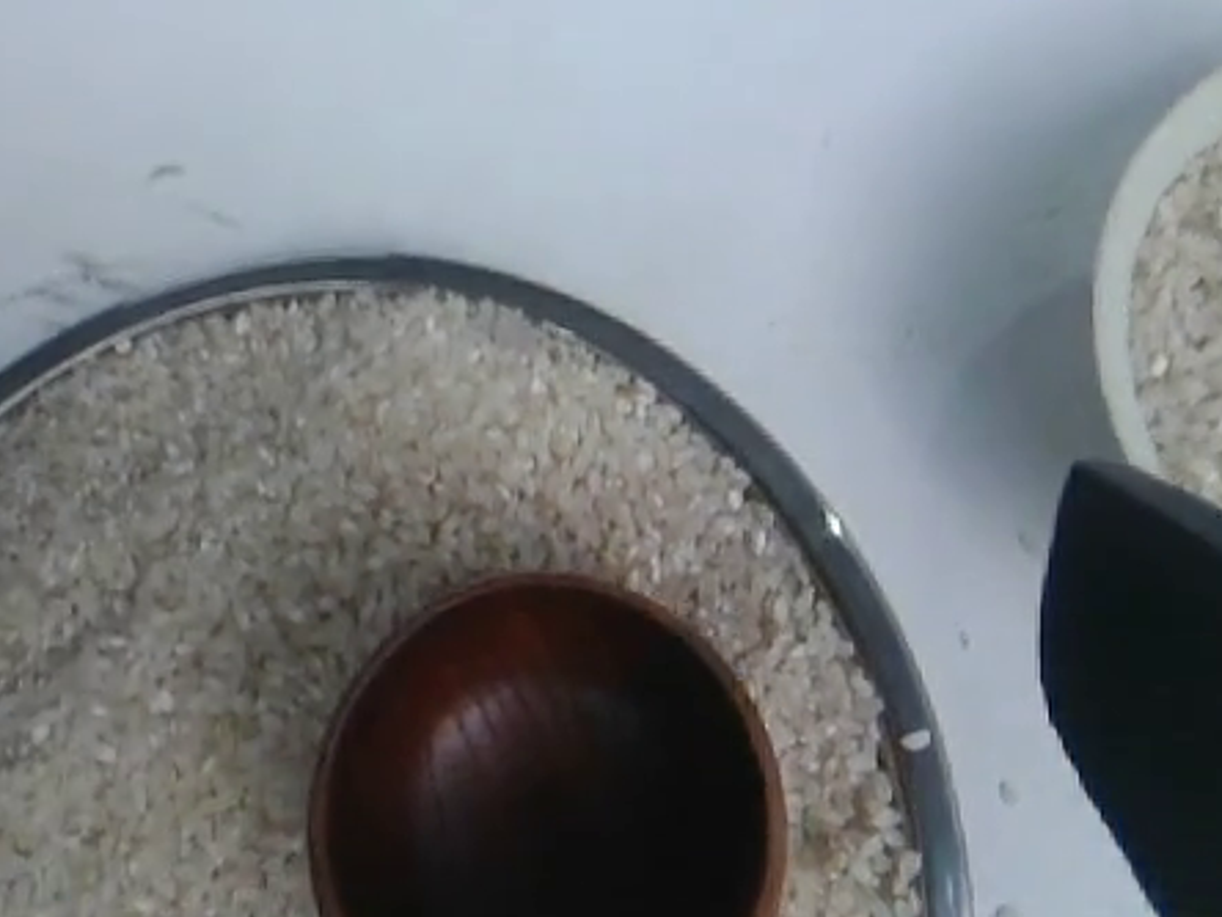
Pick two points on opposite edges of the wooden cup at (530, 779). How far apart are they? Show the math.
Real span ≈ 7.4 cm
Edge pixels: (315, 779), (780, 779)
Apparent span = 780 - 315 = 465 px
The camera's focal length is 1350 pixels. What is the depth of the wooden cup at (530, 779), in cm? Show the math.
Distance from the camera = focal length * real span / apparent span = 1350 * 7.4 / 465 = 21.5 cm
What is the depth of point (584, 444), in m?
0.267
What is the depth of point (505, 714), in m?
0.239
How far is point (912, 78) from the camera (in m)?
0.321
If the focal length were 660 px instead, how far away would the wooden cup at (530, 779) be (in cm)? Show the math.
Distance from the camera = focal length * real span / apparent span = 660 * 7.4 / 465 = 10.5 cm
